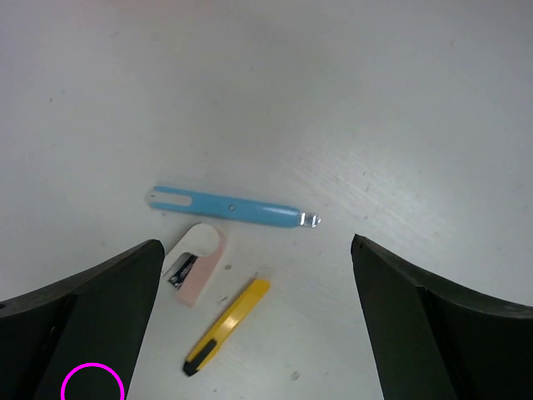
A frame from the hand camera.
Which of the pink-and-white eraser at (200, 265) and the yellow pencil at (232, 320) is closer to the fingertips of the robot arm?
pink-and-white eraser
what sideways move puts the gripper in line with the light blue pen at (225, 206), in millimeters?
left 30
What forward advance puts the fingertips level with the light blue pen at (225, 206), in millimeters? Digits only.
91
